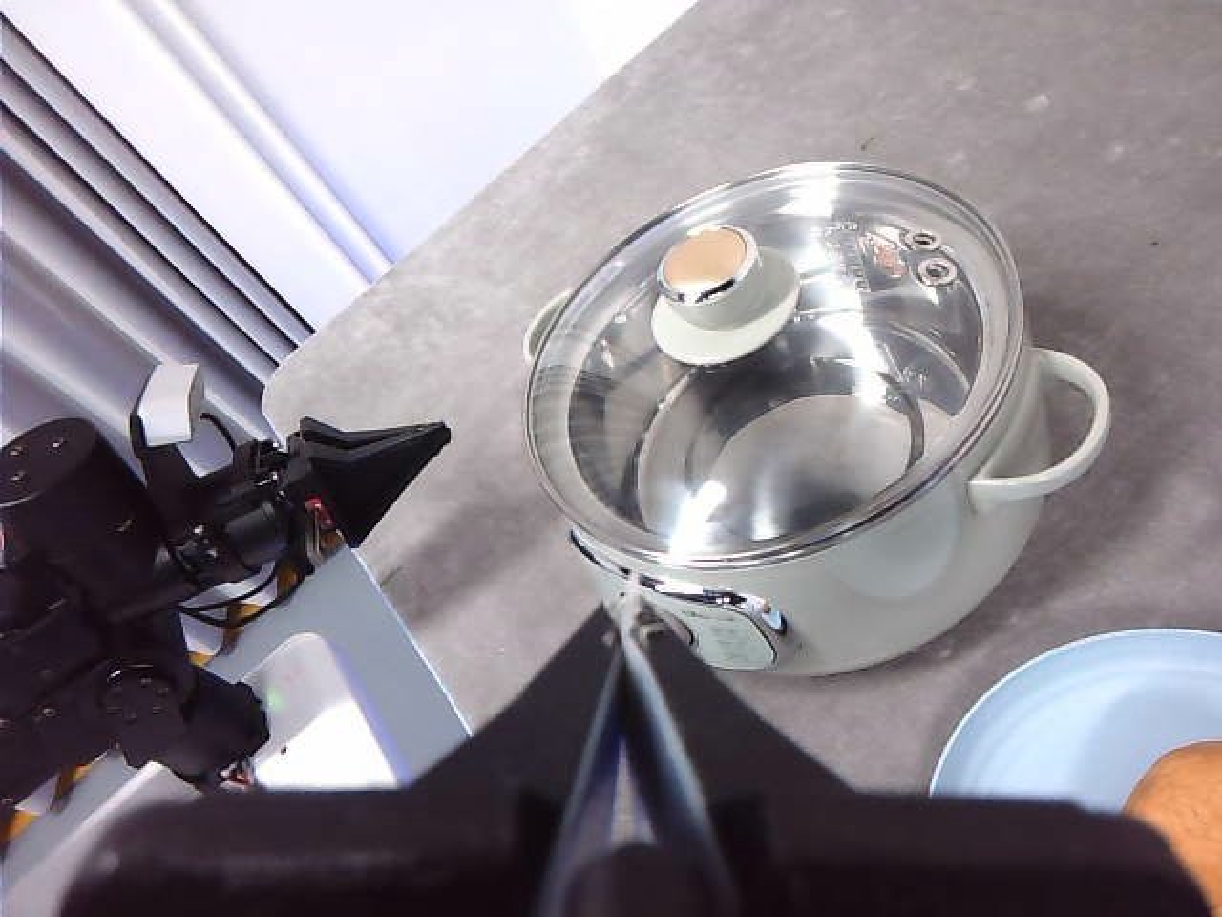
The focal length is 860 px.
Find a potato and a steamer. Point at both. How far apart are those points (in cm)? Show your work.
Potato: pixel (1184, 805), depth ≈ 30.7 cm
Steamer: pixel (841, 574), depth ≈ 35.4 cm
Difference in the image plane ≈ 13.4 cm
Depth difference = 35.4 - 30.7 = 4.7 cm
Straight-line distance = √(difference in the image plane² + depth difference²) = √(13.4² + 4.7²) = 14.2 cm
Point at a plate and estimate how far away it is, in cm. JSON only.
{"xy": [1070, 738], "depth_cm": 38.0}
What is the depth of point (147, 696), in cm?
43.9
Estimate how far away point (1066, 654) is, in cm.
38.3
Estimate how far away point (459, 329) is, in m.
0.751
